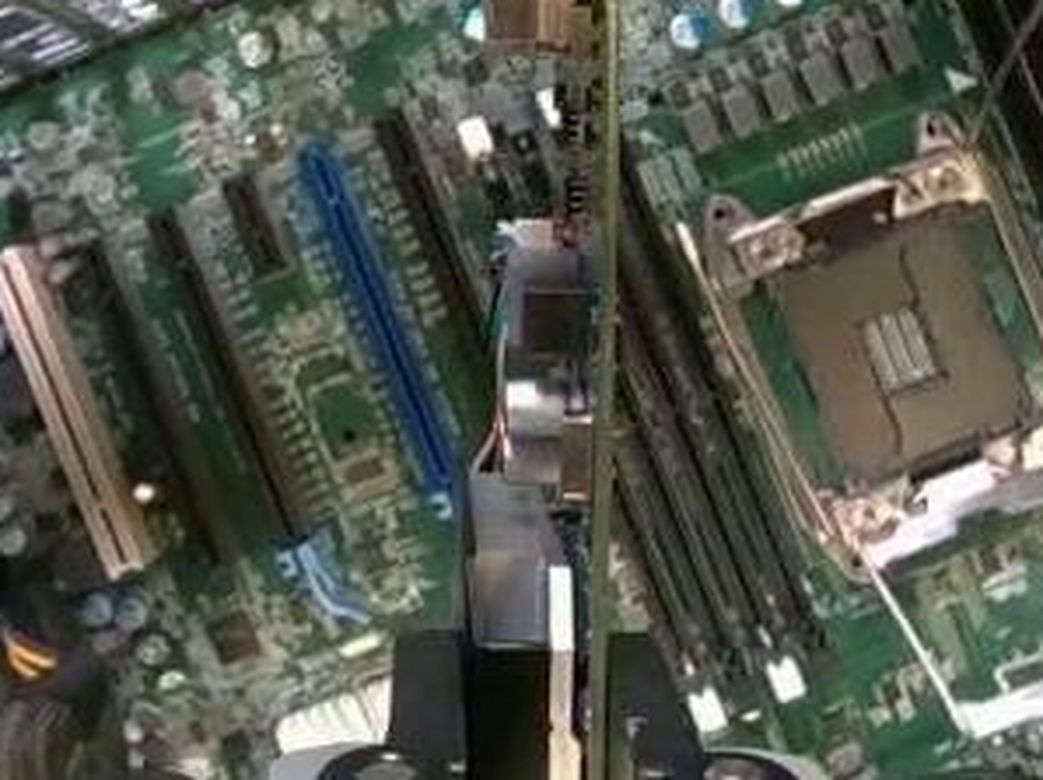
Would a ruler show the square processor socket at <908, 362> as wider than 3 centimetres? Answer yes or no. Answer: yes
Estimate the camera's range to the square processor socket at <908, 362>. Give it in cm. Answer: roughly 33.7 centimetres
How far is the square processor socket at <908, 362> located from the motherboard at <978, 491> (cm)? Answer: roughly 3.5 centimetres
